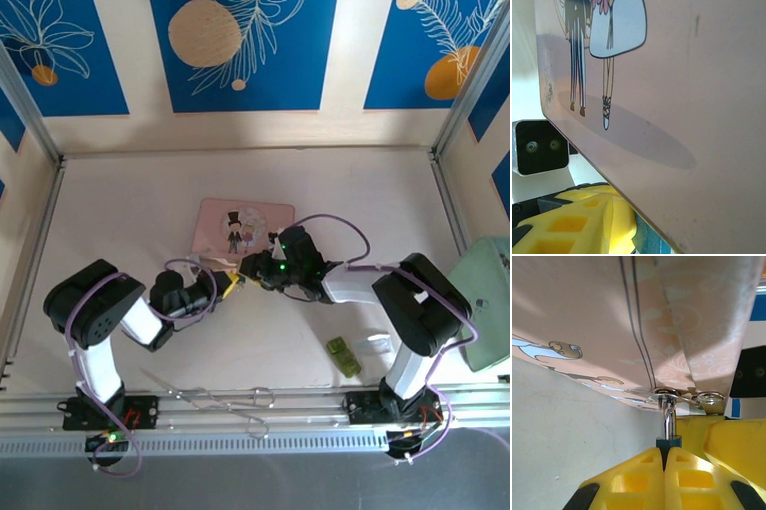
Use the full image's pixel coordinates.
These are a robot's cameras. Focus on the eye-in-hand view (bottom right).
tool-frame up/down offset to the padlock at [668, 440]	up: 0.7 cm
